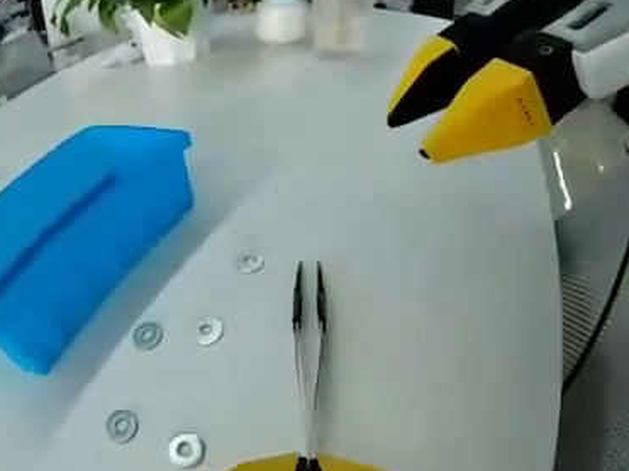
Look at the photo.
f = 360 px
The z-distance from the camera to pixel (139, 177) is 18.7 cm.
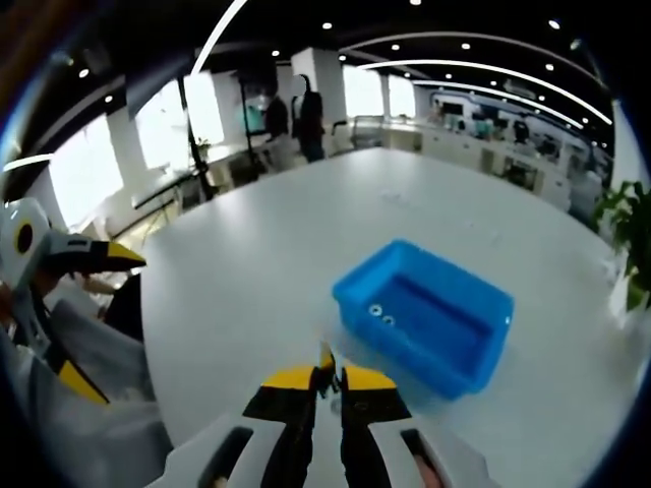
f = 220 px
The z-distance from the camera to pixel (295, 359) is 20.6 cm.
